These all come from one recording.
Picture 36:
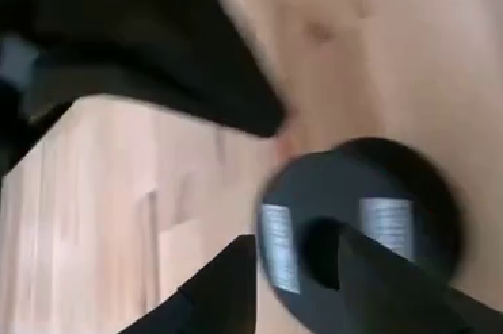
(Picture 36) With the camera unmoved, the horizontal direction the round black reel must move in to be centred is left.
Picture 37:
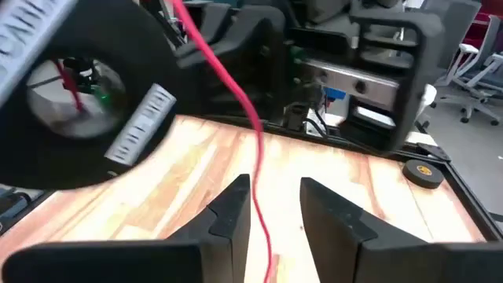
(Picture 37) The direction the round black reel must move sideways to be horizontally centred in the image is right.
